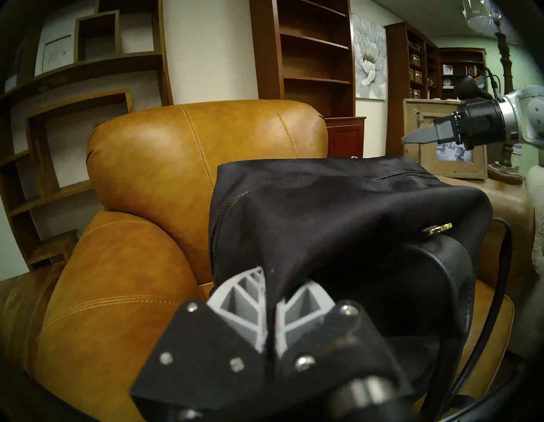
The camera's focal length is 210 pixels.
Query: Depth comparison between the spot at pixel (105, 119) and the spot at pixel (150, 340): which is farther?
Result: the spot at pixel (105, 119)
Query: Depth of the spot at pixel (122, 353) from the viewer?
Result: 6.2 inches
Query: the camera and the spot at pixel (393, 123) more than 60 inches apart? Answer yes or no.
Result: yes
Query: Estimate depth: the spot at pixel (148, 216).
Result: 19.6 inches
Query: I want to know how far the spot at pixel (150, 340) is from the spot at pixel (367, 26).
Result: 132.9 inches
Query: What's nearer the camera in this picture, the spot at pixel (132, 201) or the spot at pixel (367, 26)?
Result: the spot at pixel (132, 201)
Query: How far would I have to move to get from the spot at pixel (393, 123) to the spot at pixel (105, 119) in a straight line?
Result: 133.7 inches
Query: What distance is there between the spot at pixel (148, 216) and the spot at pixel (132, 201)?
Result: 2.2 inches
